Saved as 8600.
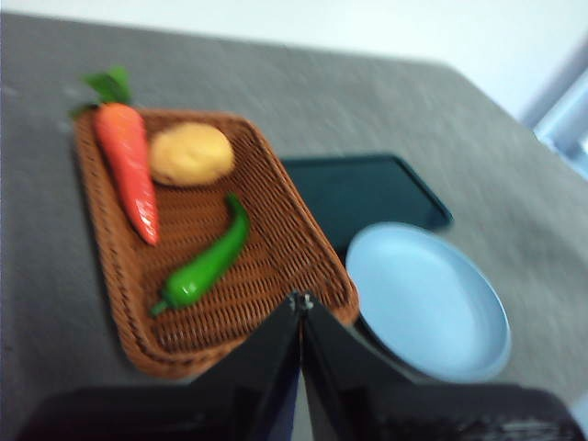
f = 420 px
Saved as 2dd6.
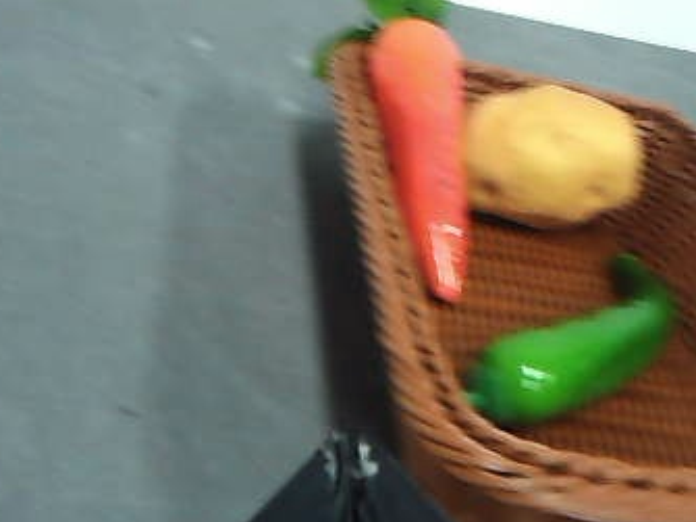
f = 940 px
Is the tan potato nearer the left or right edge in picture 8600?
left
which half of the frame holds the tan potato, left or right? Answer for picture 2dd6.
right
